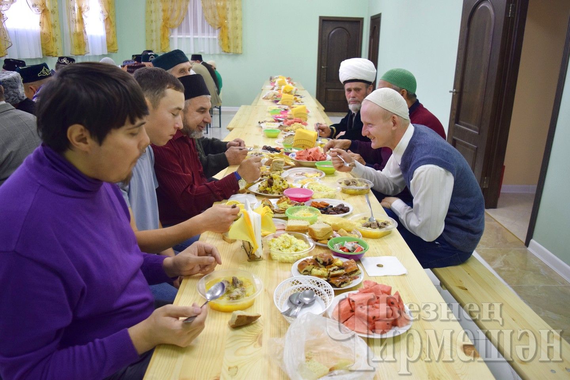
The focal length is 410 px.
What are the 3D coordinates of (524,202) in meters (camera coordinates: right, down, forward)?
(2.73, 0.15, 4.70)

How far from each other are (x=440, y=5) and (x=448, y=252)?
4534 millimetres

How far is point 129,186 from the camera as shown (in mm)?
1826

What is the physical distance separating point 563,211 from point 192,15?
9.69m

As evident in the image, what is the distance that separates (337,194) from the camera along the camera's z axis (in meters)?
2.33

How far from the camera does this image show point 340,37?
10.9m

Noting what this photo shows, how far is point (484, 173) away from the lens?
4.32m

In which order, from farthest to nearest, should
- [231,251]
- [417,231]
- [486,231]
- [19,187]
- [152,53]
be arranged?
[152,53] > [486,231] > [417,231] > [231,251] > [19,187]

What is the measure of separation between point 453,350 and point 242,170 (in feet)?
5.06

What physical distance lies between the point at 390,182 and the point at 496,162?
227cm

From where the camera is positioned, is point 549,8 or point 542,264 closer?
point 542,264

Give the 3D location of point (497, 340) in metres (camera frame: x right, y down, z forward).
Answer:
(0.83, 0.58, 1.60)

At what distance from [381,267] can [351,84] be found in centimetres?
258

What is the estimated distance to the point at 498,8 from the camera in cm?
397

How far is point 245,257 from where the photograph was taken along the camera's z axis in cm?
159

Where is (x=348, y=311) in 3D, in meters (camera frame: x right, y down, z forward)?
(0.19, 0.35, 1.20)

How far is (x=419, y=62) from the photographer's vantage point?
21.3 ft

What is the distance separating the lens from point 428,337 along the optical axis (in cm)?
115

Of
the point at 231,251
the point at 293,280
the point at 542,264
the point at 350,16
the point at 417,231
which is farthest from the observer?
the point at 350,16

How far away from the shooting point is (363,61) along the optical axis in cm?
370

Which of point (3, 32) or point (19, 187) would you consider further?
point (3, 32)

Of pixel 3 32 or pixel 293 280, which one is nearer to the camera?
pixel 293 280

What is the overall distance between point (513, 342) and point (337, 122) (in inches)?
341
